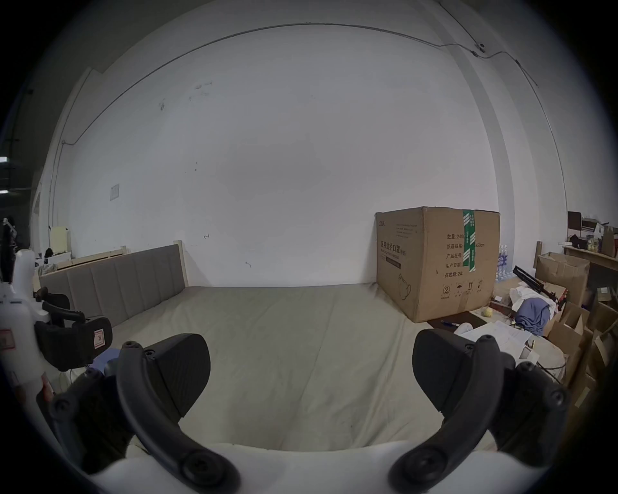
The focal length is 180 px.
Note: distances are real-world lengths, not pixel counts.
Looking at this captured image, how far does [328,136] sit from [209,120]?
101.1 cm

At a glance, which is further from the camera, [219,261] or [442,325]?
[219,261]

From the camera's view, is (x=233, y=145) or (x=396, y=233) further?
(x=233, y=145)

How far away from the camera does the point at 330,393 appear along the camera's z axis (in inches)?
14.85

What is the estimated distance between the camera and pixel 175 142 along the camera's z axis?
1.17 m

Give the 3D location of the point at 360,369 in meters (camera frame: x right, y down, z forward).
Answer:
(0.156, 0.367, 0.457)

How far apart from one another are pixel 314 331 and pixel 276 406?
377 mm

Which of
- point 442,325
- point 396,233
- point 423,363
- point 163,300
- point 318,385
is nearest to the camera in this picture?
point 423,363

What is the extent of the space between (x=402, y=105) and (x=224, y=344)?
1932mm

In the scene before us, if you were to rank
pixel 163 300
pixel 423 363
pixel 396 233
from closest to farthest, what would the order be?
pixel 423 363 → pixel 396 233 → pixel 163 300

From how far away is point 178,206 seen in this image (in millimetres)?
1243

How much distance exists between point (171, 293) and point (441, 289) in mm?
1641

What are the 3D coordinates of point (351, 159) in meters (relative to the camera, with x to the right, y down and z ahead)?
(0.299, -0.619, 1.168)

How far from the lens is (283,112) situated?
1.13m

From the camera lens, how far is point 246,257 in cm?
128.2

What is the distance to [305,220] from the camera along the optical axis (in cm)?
124.0

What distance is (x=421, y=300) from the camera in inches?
25.82

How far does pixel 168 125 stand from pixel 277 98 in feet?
3.55

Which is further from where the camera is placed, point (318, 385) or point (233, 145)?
point (233, 145)

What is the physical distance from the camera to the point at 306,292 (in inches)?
44.50

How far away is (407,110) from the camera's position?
1.07 meters

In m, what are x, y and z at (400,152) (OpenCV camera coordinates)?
(0.684, -0.701, 1.134)

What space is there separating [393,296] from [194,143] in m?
1.84
